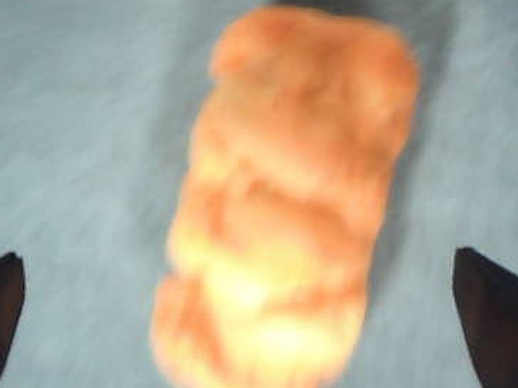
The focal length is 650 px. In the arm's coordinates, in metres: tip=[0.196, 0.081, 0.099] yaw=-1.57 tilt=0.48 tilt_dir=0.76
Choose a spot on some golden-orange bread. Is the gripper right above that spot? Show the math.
Golden-orange bread: pixel (304, 118)
Going straight down, the gripper lands at: (290, 234)
Error right in the image: about 0.002 m
Error up in the image: about 0.028 m
Image right, in the arm's axes = (cos(yaw), sin(yaw)) = (cos(-1.57), sin(-1.57)) = (0.001, -1.000)
Image up, in the arm's axes = (-sin(yaw), cos(yaw)) = (1.000, 0.001)
Move = error right * image right + error up * image up = 0.002 * (0.001, -1.000) + 0.028 * (1.000, 0.001) = (0.028, -0.002) m
New position = tip + move = (0.196, 0.081) + (0.028, -0.002) = (0.224, 0.079) m
Distance to move = sqrt(0.028^2 + (-0.002)^2) = 0.028 m
Lined up (within 0.02 m)? 0.028 >= 0.02, so no
